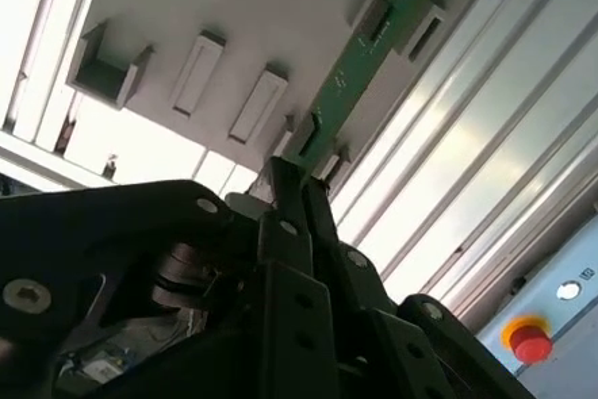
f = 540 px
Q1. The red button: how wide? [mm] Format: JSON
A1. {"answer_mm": 27}

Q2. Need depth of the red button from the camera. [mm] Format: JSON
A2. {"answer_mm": 407}

